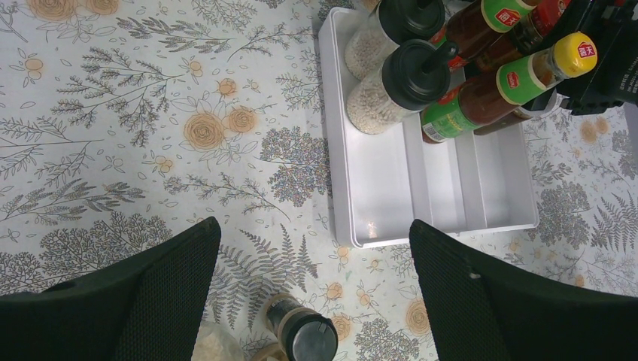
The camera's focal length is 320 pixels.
Input: I'm wondering whether the jar near column 406, row 83 is less wide than 1 in.
Output: no
Input: I'm wondering whether the cap near column 575, row 48 is less wide than 0.7 in.
Output: no
Input: How distant is the jar near column 406, row 83 from the cap near column 575, row 48? Use a full sentence.
Output: Taking depth into account, the cap near column 575, row 48 and the jar near column 406, row 83 are 5.0 in apart.
Input: From where this photo was taken, how far away is the cap near column 575, row 48? Use a full sentence.
Output: Relative to the camera, the cap near column 575, row 48 sits at a depth of 9.7 in.
